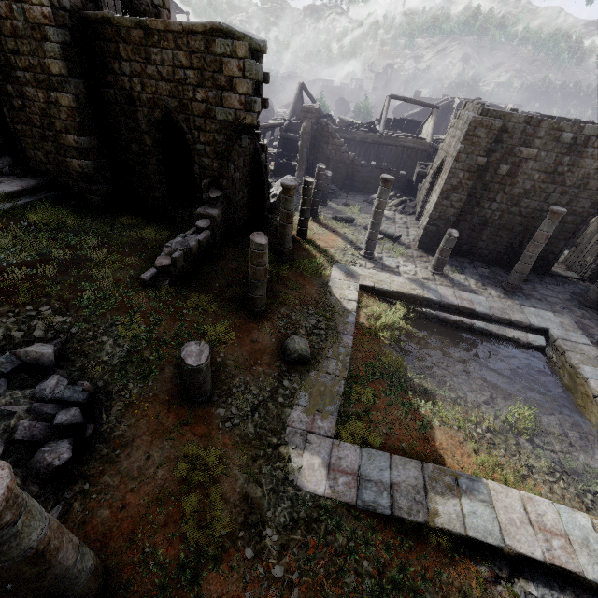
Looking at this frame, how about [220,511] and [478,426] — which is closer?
[220,511]

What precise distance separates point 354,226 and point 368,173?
8.47 m

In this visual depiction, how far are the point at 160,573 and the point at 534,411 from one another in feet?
33.0

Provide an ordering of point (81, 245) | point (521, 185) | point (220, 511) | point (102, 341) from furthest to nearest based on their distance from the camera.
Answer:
point (521, 185), point (81, 245), point (102, 341), point (220, 511)

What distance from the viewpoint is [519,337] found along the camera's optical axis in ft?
38.8

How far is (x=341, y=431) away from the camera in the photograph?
7043 millimetres

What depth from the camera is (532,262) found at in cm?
1328

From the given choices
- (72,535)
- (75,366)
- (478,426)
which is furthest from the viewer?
(478,426)

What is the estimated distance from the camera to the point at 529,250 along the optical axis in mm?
13148

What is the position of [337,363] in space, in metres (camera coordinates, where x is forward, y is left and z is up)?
(8.91, -1.16, -1.91)

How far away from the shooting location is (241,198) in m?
13.0

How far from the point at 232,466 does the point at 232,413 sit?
114cm

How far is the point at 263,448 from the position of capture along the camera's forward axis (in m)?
6.59

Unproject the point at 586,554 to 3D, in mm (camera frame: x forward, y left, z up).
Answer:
(5570, -5353, -4761)

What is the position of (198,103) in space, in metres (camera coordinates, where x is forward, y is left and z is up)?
(9.80, 3.29, 6.41)

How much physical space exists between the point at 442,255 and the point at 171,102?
12670mm

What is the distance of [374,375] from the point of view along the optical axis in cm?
910

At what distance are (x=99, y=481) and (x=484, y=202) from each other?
18123 mm

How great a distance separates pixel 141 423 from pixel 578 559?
8739 millimetres

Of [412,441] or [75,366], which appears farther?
[412,441]

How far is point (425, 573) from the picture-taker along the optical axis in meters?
5.25

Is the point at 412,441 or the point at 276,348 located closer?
the point at 412,441

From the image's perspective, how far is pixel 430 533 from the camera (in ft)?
18.9
